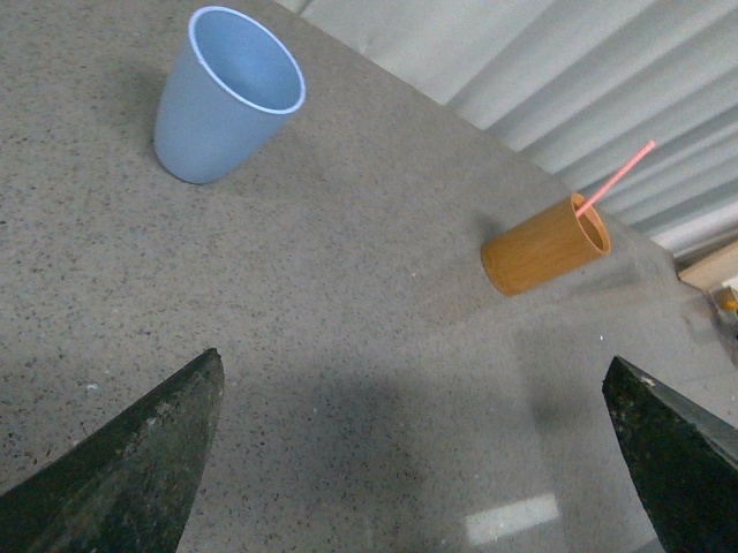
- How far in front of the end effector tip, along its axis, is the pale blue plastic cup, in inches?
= 8.3
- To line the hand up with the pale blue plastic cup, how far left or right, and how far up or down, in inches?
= 3.7 to the left, 0.6 up
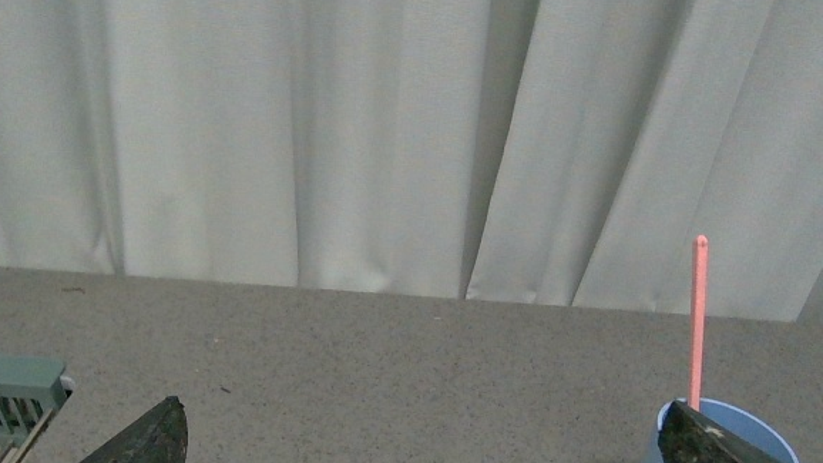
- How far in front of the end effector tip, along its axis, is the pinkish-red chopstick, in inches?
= 8.6
